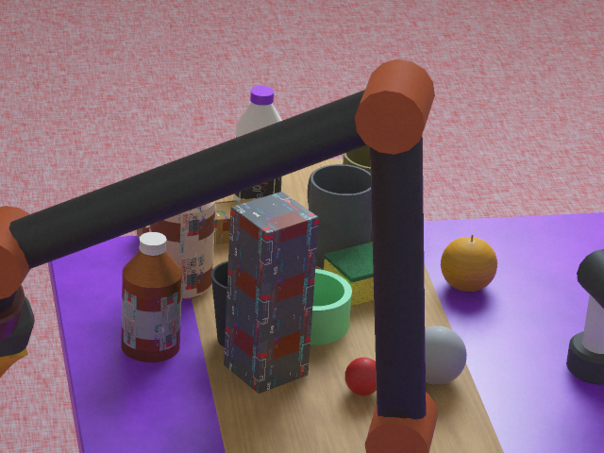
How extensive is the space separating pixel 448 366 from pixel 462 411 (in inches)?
2.08

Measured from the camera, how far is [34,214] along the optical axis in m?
1.797

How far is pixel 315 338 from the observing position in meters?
2.294

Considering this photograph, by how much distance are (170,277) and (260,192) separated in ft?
1.203

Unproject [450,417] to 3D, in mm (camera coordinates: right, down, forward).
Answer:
(165, 212, 2188)

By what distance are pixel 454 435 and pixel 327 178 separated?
441 mm

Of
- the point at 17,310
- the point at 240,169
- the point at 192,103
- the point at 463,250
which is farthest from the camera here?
the point at 192,103

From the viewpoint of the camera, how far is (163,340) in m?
2.238

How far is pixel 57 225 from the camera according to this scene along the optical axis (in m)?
1.781

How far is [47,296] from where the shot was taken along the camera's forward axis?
366.2cm

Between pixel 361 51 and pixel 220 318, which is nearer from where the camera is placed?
pixel 220 318

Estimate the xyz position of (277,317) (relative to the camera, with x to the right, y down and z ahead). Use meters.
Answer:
(-0.026, 0.100, 2.170)

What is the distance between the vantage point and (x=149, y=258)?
7.226ft

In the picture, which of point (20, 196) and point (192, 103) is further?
point (192, 103)

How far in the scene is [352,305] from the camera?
237.4 cm

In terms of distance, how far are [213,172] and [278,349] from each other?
0.477m

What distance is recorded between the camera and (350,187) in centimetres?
247.3
